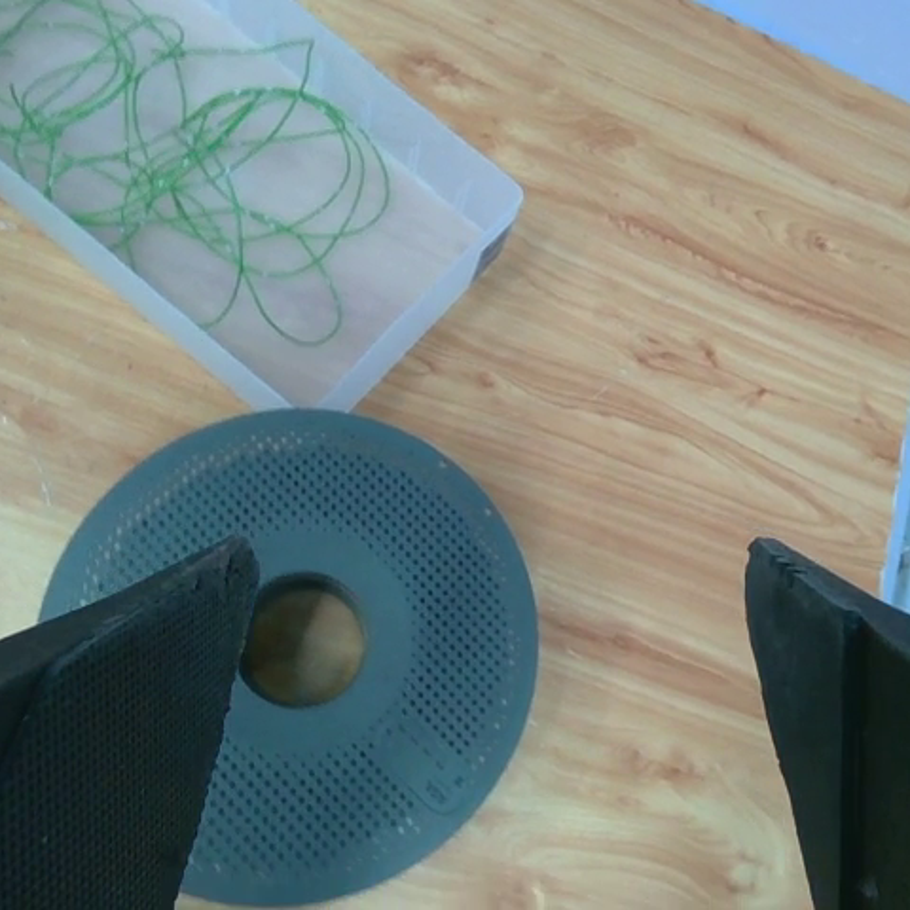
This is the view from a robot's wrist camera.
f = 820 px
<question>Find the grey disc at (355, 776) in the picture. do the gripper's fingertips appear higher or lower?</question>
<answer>Higher.</answer>
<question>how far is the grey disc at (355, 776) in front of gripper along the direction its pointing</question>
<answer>1.1 in.</answer>
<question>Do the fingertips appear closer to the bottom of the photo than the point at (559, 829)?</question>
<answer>No.</answer>
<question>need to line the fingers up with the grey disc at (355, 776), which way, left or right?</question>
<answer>Left.</answer>
